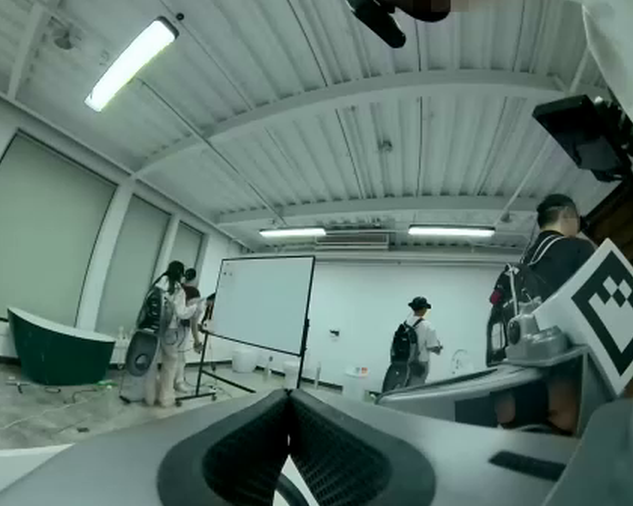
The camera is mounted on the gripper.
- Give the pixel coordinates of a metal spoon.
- no metal spoon in this image
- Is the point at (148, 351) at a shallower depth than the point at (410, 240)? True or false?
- true
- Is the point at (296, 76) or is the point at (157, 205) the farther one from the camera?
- the point at (157, 205)
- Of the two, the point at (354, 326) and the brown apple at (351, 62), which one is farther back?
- can't see any brown apple
